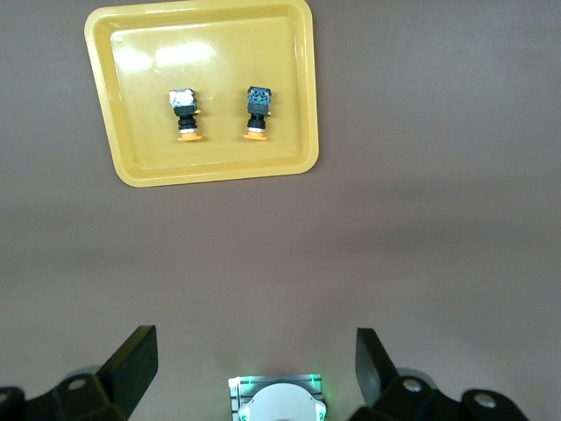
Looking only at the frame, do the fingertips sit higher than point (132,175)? no
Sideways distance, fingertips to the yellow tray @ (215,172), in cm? left 10
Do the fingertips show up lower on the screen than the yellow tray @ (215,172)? yes
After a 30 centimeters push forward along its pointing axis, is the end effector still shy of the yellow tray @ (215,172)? yes
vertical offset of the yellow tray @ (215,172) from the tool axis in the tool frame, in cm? up 8
